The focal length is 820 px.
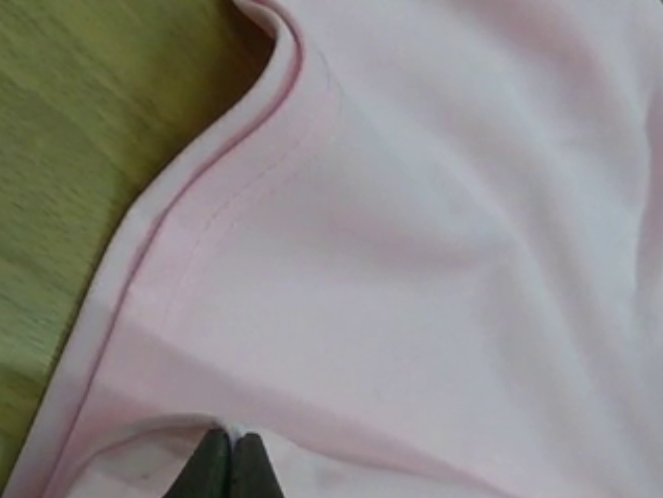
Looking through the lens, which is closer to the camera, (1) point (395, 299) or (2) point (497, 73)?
(1) point (395, 299)

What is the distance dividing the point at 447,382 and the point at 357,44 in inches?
4.28

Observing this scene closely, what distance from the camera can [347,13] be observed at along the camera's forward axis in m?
0.23

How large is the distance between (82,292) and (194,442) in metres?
0.05

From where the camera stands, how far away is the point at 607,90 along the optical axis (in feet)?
1.05

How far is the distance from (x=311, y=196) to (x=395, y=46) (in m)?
0.06

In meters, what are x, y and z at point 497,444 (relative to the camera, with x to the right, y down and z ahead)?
(0.058, 0.069, 0.286)

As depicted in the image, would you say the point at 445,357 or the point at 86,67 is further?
the point at 445,357

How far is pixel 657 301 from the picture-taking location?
1.205 feet

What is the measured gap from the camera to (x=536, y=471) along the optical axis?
30.3cm

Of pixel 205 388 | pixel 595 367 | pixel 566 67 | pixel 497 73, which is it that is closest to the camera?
pixel 205 388

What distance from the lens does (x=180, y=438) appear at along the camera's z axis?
19.0 cm

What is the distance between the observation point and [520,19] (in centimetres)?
27.8

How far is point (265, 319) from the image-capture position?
213 mm

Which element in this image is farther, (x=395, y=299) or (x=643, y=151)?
(x=643, y=151)

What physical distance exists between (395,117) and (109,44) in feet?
0.30

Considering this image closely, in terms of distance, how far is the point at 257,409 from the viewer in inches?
8.28

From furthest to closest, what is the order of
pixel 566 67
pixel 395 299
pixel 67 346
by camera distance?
pixel 566 67, pixel 395 299, pixel 67 346

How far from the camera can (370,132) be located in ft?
0.75

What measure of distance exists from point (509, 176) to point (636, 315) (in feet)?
0.38

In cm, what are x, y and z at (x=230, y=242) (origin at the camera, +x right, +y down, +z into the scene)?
(-2.5, -0.1, 20.2)

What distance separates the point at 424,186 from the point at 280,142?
0.07 metres

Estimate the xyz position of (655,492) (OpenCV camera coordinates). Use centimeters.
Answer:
(14.7, 11.1, 37.2)
